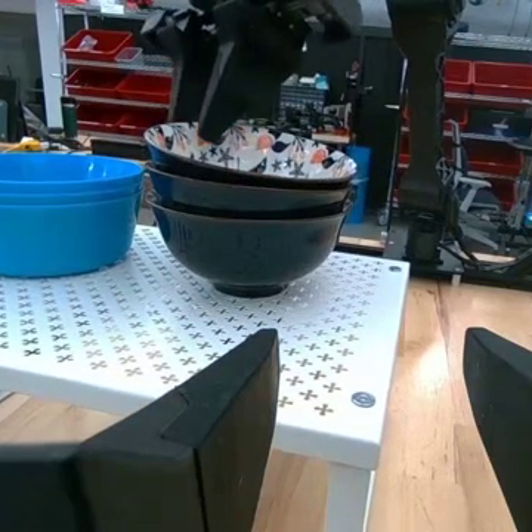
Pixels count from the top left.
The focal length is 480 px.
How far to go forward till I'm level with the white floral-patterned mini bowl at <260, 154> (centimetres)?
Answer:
22.6 centimetres
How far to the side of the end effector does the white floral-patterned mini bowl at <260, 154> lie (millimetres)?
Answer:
left by 58 millimetres
